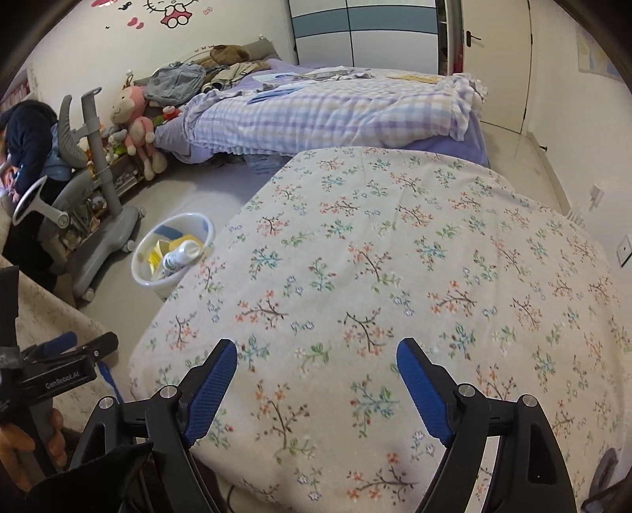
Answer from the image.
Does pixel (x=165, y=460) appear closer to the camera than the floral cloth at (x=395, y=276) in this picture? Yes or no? Yes.
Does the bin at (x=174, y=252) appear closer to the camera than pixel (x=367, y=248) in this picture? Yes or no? No.
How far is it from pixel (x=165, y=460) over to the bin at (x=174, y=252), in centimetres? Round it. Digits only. 39
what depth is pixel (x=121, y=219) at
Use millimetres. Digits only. 904
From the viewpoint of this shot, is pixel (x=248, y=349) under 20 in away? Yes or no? Yes.
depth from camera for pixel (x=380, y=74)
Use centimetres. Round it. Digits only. 92
